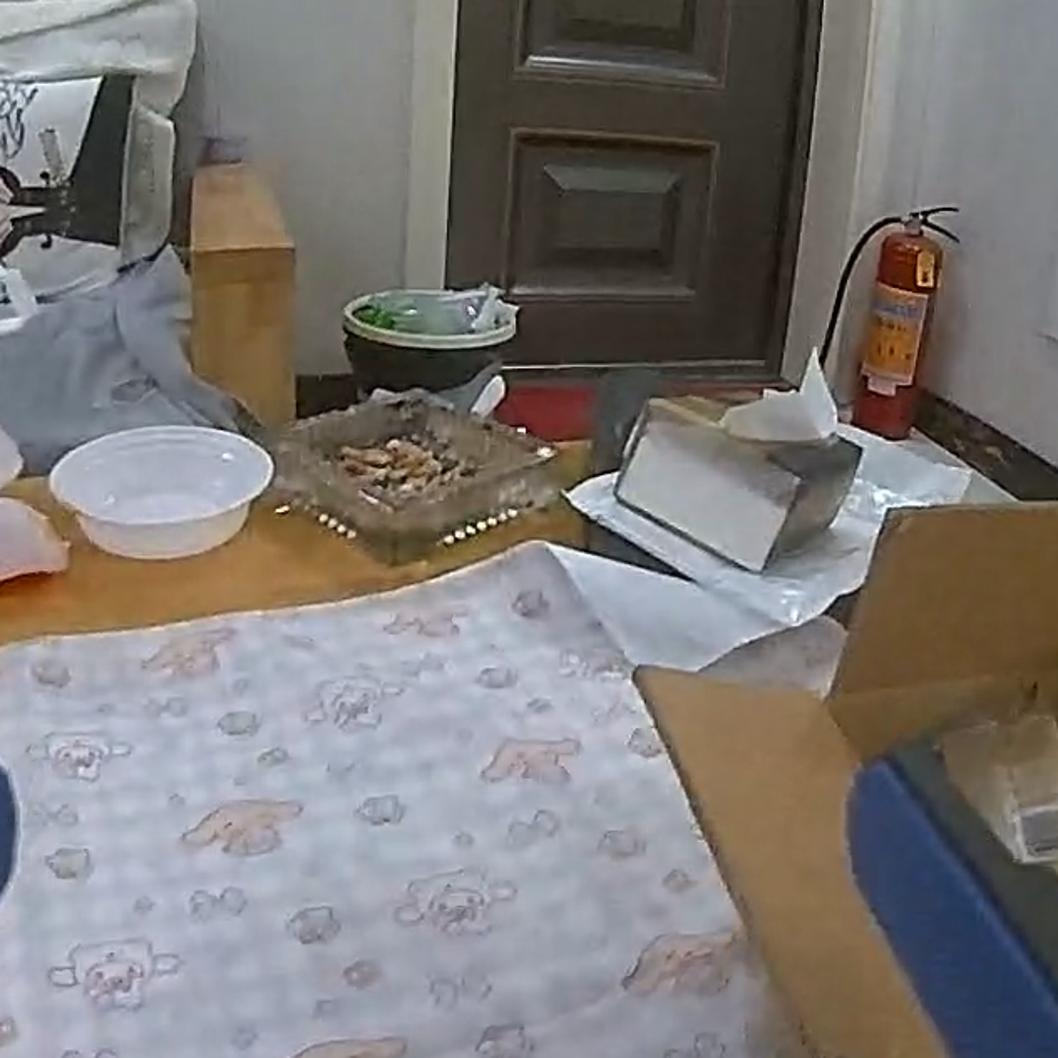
If air were blown at the tissue box located at [732, 477] from the photo's middle outward, which way would the tissue box located at [732, 477] be pushed, left or right?
=> right
To tow the tissue box located at [732, 477] closer to the centre of the photo, which side of it should the rope be tied to, left or right?
=> left
If this photo were rotated a quarter turn anticlockwise, which part would the patterned cloth located at [272, 921] end up in, bottom or top?
=> bottom
